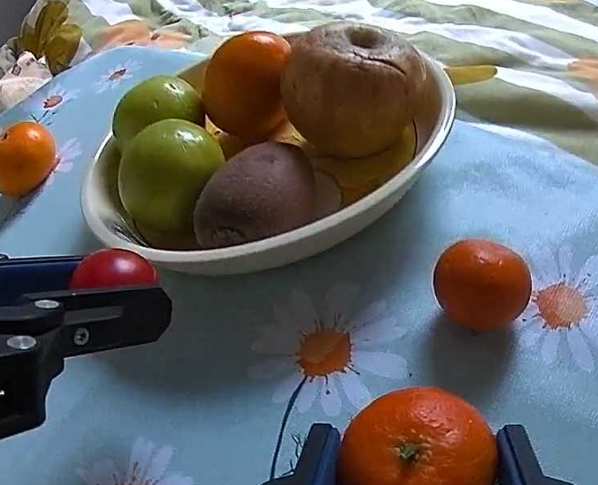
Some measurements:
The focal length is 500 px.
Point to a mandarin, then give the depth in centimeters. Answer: 418,462, 9.3 cm
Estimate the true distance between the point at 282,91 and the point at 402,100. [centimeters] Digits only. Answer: 5.9
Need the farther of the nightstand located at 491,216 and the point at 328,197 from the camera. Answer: Not found
